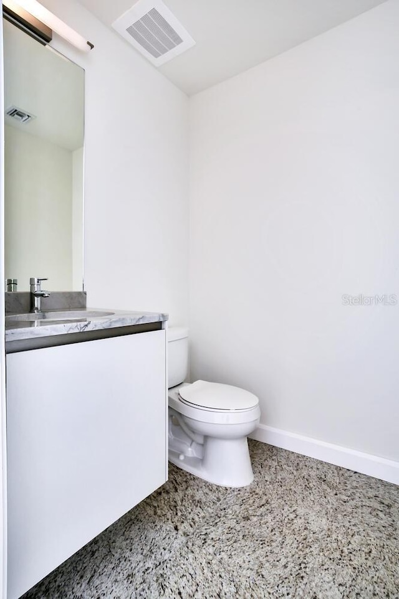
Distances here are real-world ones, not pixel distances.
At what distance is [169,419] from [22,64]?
196 centimetres

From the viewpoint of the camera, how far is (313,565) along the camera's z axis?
1104 millimetres

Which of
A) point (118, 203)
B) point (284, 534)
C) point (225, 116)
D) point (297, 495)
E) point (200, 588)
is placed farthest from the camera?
point (225, 116)

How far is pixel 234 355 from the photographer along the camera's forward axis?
7.06 feet

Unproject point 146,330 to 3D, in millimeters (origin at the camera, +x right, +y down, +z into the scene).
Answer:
(-196, 115, 1144)

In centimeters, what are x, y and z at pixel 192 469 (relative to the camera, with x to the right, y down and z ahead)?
(-4, 93, 167)

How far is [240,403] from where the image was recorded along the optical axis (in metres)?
1.56

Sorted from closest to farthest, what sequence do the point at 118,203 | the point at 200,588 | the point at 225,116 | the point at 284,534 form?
1. the point at 200,588
2. the point at 284,534
3. the point at 118,203
4. the point at 225,116

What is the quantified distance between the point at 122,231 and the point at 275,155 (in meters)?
1.08

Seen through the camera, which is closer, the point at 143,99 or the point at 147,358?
the point at 147,358

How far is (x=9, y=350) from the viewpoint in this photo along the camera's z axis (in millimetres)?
761

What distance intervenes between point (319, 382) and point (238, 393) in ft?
1.68

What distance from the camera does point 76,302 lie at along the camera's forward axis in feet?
5.20

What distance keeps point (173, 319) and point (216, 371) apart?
49cm

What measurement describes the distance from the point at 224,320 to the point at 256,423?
80cm

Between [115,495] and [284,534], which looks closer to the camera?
[115,495]

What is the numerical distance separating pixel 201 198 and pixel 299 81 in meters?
0.93

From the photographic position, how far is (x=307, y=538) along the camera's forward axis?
4.01ft

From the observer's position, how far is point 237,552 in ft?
3.79

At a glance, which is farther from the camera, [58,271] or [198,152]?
[198,152]

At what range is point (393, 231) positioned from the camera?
158cm

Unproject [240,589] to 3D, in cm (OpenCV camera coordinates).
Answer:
(14, 96, 102)

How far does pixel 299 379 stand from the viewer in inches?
74.3
